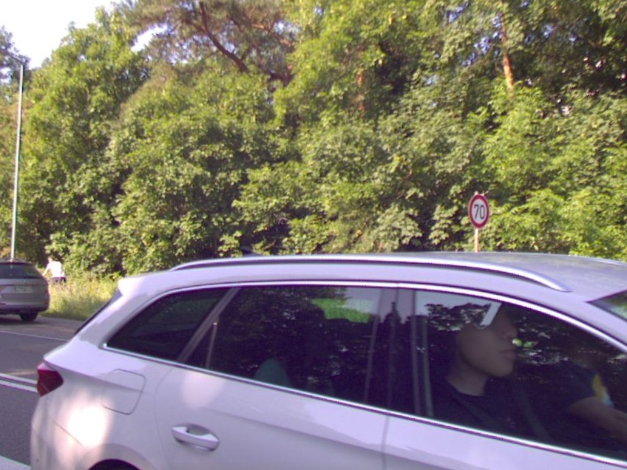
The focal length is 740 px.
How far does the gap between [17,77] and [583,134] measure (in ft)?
160

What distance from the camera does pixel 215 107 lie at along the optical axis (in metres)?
27.4

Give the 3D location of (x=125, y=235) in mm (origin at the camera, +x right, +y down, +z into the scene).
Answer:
(-7004, 18, 26979)

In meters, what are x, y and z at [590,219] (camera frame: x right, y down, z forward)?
(5.48, -0.30, 15.16)

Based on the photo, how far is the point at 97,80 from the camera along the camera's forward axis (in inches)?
1221

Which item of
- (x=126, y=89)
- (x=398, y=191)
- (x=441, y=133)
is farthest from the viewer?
(x=126, y=89)

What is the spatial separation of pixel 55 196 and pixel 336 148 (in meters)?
14.8

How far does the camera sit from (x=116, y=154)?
1062 inches

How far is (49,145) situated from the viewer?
28.7 meters

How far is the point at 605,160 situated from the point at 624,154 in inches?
16.6

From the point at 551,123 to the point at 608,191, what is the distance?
6.91ft

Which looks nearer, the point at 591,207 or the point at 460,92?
the point at 591,207

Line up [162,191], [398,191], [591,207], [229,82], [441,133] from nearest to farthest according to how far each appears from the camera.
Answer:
[591,207] → [441,133] → [398,191] → [162,191] → [229,82]

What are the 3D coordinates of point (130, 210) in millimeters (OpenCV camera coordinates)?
(-6758, -882, 26715)

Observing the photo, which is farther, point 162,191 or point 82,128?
point 82,128

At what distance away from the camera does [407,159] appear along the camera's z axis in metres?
17.8

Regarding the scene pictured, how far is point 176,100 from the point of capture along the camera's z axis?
24.7 metres

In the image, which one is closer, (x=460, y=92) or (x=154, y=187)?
(x=460, y=92)

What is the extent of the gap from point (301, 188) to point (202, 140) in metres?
4.12

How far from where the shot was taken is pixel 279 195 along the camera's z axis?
73.8ft

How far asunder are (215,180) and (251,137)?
183cm

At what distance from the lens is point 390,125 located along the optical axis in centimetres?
2200

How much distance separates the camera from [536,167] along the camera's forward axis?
53.9 ft
